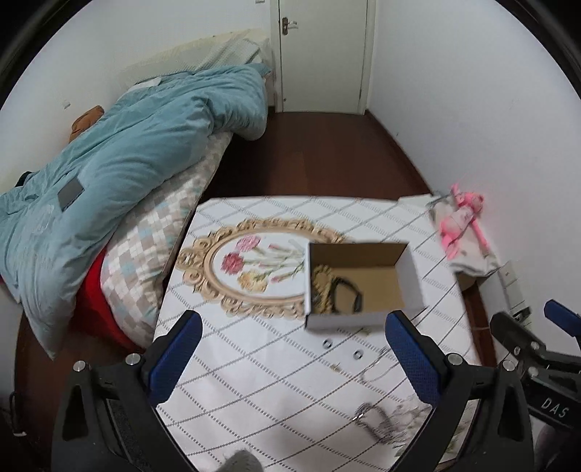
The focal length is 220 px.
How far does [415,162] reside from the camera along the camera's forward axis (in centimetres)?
123.2

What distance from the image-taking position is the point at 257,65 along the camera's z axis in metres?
1.326

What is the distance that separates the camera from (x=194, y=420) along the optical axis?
0.760 ft

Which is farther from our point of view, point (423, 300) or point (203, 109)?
point (203, 109)

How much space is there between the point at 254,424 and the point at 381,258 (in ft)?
1.120

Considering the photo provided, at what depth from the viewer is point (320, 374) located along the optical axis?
0.286 m

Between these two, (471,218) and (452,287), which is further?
(471,218)

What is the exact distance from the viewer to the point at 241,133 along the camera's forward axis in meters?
0.909

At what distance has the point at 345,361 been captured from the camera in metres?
0.296

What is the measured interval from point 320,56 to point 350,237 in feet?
6.670

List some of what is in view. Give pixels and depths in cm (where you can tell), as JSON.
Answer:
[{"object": "tabletop", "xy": [254, 381], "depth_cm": 27.9}, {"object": "dark band", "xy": [347, 291]}, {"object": "small rings", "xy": [329, 343]}, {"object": "bead string", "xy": [320, 287]}]

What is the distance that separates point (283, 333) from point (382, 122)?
6.506ft

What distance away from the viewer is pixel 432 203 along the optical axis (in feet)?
2.687

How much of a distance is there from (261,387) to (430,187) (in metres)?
1.315

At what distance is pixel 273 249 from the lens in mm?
422

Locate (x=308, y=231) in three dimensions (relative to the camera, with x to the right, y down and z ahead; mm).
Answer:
(32, -31, 448)

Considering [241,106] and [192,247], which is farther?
[241,106]

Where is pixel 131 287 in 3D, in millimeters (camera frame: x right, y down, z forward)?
(-313, 79, 347)
